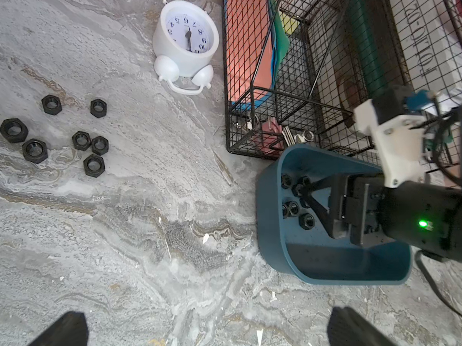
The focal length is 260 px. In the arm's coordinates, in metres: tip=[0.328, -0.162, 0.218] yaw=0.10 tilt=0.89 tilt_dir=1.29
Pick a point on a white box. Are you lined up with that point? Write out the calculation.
White box: at (424, 16)
Going straight down, the gripper lands at: (128, 286)
Gap right in the image: about 0.303 m
Gap up in the image: about 0.292 m
Image right, in the arm's axes = (cos(yaw), sin(yaw)) = (cos(0.10), sin(0.10)) = (0.995, 0.100)
Image up, in the arm's axes = (-sin(yaw), cos(yaw)) = (-0.100, 0.995)
Move = gap right * image right + gap up * image up = 0.303 * (0.995, 0.100) + 0.292 * (-0.100, 0.995) = (0.272, 0.321) m
New position = tip + move = (0.328, -0.162) + (0.272, 0.321) = (0.600, 0.159) m
Distance to move = sqrt(0.272^2 + 0.321^2) = 0.421 m
Lined up (within 0.02 m)? 0.421 >= 0.02, so no
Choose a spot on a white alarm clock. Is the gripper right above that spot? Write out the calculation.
White alarm clock: at (186, 35)
Going straight down, the gripper lands at: (128, 286)
Gap right in the image: about 0.044 m
Gap up in the image: about 0.299 m
Image right, in the arm's axes = (cos(yaw), sin(yaw)) = (cos(0.10), sin(0.10)) = (0.995, 0.100)
Image up, in the arm's axes = (-sin(yaw), cos(yaw)) = (-0.100, 0.995)
Move = gap right * image right + gap up * image up = 0.044 * (0.995, 0.100) + 0.299 * (-0.100, 0.995) = (0.014, 0.302) m
New position = tip + move = (0.328, -0.162) + (0.014, 0.302) = (0.342, 0.140) m
Distance to move = sqrt(0.014^2 + 0.302^2) = 0.302 m
Lined up (within 0.02 m)? 0.302 >= 0.02, so no
